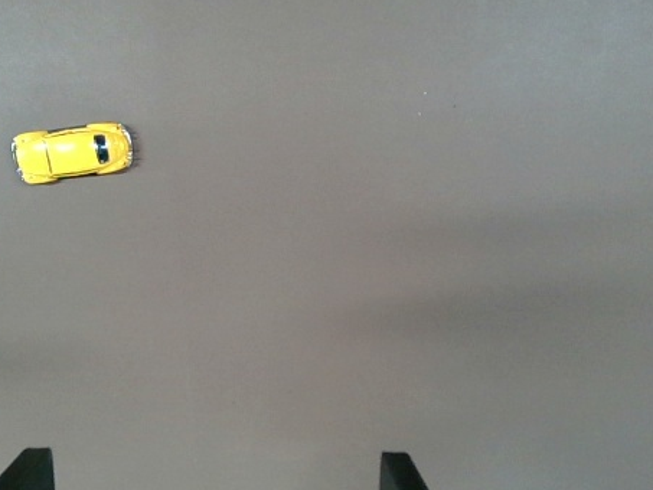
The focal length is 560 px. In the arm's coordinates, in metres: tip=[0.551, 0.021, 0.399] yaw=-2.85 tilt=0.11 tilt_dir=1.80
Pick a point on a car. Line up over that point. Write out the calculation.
Car: at (100, 147)
Where the gripper would land: (246, 232)
Error right in the image ≈ -0.128 m
Error up in the image ≈ 0.084 m
Image right, in the arm's axes = (cos(yaw), sin(yaw)) = (cos(-2.85), sin(-2.85)) = (-0.958, -0.287)
Image up, in the arm's axes = (-sin(yaw), cos(yaw)) = (0.287, -0.958)
Move = error right × image right + error up × image up = -0.128 × (-0.958, -0.287) + 0.084 × (0.287, -0.958) = (0.147, -0.044) m
Target = tip + move = (0.551, 0.021) + (0.147, -0.044) = (0.698, -0.023) m
Length of the move = √(0.147² + (-0.044)²) = 0.153 m
Already lined up (within 0.02 m)? 0.153 ≥ 0.02, so no
